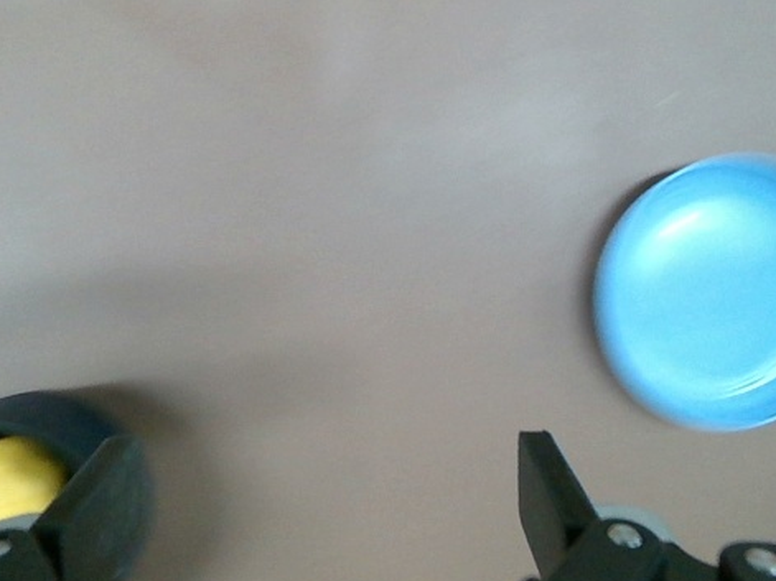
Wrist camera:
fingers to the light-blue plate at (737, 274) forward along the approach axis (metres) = 0.31
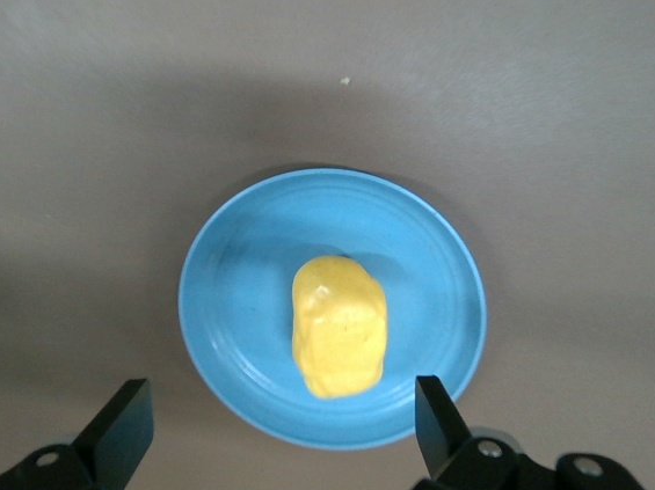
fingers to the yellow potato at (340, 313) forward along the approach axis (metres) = 0.10
